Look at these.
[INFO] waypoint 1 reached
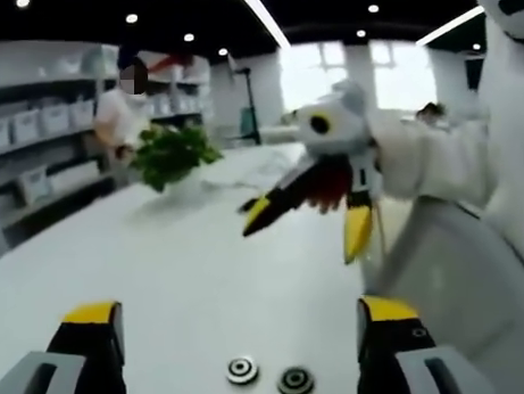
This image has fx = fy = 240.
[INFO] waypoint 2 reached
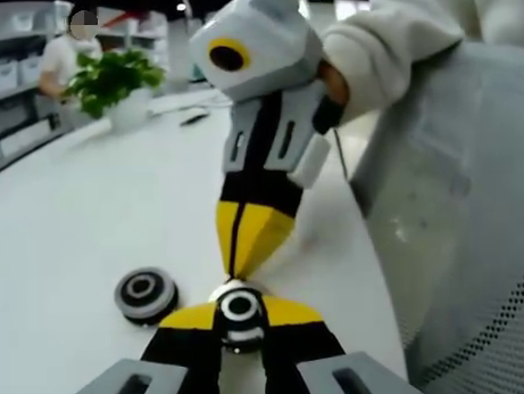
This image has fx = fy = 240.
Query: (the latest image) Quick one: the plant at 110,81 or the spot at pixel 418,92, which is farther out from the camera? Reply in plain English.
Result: Between the spot at pixel 418,92 and the plant at 110,81, the more distant from the lens is the plant at 110,81.
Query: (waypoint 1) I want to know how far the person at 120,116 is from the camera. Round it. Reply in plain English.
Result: The person at 120,116 lies at roughly 1.3 m from the camera.
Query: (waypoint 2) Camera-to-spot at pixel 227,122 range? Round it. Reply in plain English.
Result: The estimated depth of the spot at pixel 227,122 from the camera is 0.6 m.
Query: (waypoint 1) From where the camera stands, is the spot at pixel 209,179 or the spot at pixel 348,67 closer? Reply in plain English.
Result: Measured from the camera, the closer of the spot at pixel 209,179 and the spot at pixel 348,67 is the spot at pixel 209,179.
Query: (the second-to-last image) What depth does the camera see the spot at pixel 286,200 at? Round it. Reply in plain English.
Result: Looking through the camera, the spot at pixel 286,200 is about 0.3 m away.
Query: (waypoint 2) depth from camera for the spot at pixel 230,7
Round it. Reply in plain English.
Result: The camera sees the spot at pixel 230,7 at a depth of 0.1 m.
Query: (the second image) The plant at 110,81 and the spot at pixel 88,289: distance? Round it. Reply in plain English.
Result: From the plant at 110,81 to the spot at pixel 88,289 it is 0.7 m.
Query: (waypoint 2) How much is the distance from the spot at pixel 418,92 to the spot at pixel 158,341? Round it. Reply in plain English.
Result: The distance from the spot at pixel 418,92 to the spot at pixel 158,341 is 0.3 m.
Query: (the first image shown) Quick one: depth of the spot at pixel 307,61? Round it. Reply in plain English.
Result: The spot at pixel 307,61 sits 4.5 m from the camera.
